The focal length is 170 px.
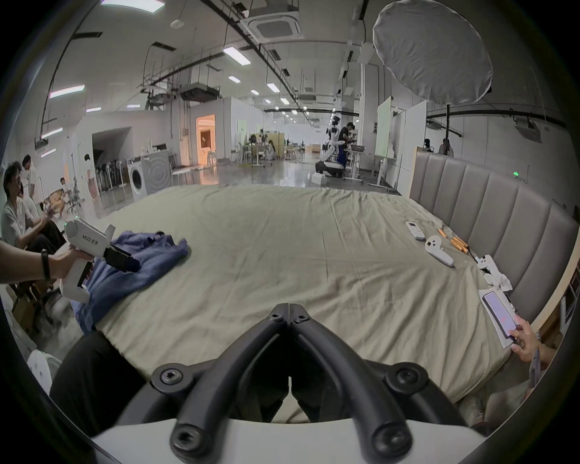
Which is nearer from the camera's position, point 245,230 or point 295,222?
point 245,230

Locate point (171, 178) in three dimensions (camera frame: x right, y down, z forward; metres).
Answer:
(-2.046, -0.921, 2.404)

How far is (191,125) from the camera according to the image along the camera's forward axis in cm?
593.8

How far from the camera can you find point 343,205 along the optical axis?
0.801m

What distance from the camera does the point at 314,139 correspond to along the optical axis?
21.254ft

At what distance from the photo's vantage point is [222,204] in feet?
2.534

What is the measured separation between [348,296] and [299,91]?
28.119 ft

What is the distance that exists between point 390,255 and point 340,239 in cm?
16.4

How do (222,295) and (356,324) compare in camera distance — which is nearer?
(356,324)

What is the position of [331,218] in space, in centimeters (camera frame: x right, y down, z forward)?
(16.3, -5.4, 66.6)

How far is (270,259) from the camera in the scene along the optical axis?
0.431m

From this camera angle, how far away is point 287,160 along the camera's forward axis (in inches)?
263.91

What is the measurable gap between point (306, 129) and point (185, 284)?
24.878 ft

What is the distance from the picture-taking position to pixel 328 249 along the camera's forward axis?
1.560ft

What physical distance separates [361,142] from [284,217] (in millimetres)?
5749

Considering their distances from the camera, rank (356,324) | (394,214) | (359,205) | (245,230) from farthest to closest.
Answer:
1. (359,205)
2. (394,214)
3. (245,230)
4. (356,324)

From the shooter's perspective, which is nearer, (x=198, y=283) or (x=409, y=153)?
(x=198, y=283)

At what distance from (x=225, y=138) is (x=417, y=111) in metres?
6.737

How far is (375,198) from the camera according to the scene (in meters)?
0.949

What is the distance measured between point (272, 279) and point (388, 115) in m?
4.380

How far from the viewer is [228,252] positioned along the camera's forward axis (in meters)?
0.445

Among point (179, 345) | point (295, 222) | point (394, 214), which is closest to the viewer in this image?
point (179, 345)

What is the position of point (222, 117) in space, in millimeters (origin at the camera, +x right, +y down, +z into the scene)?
(-2849, -4779, 5785)
